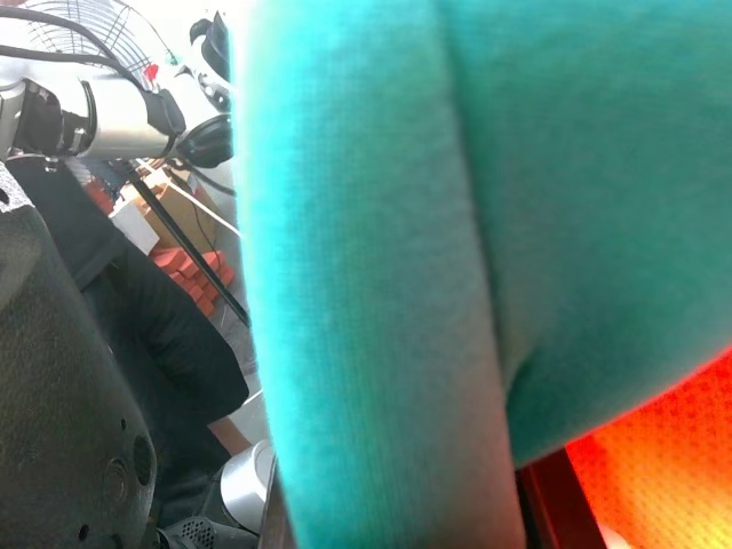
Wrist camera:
depth reading for the spot at (x=619, y=252)	60 millimetres
the spot at (x=343, y=235) z-depth	53 millimetres
the spot at (x=544, y=470) depth from viewpoint	66 millimetres
distance the spot at (x=400, y=323) to the spot at (x=544, y=470)	35 millimetres
